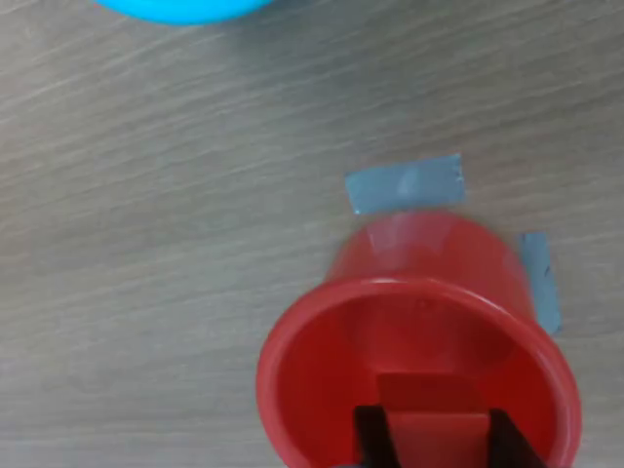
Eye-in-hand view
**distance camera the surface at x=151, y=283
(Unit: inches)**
10.9

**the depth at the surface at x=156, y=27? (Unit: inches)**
8.9

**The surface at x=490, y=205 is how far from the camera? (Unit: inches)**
8.7

